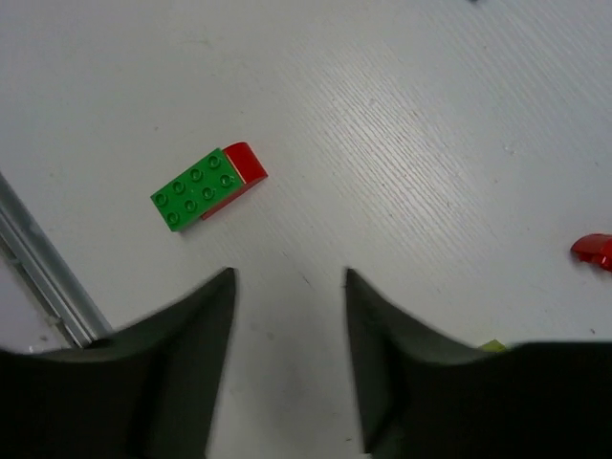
farther from camera (the surface at (394, 322) vs the surface at (295, 432)):
the surface at (295, 432)
distance from camera to the surface at (74, 342):
31.4 centimetres
3D dist the surface at (407, 42) to the surface at (168, 148):
20.2 centimetres
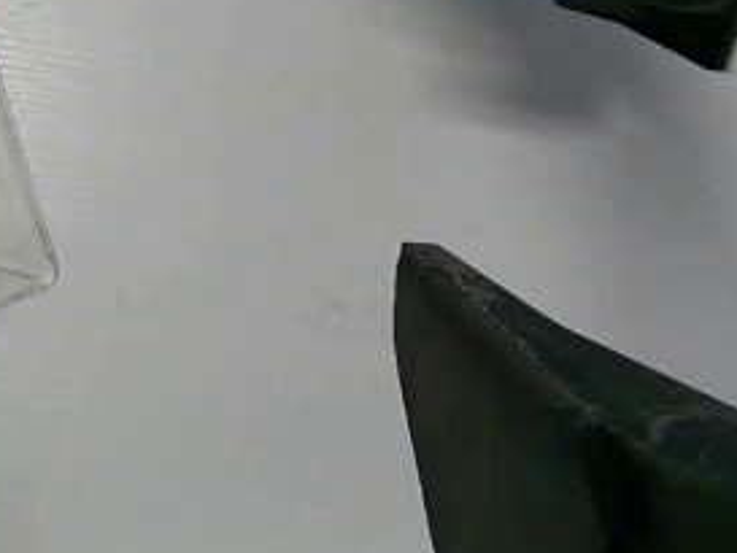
farther from camera (the surface at (176, 505) vs the surface at (438, 306)):
the surface at (176, 505)
distance from camera to the surface at (211, 368):
42.4 centimetres
3D dist the surface at (265, 66) to the surface at (438, 306):
32.6 centimetres
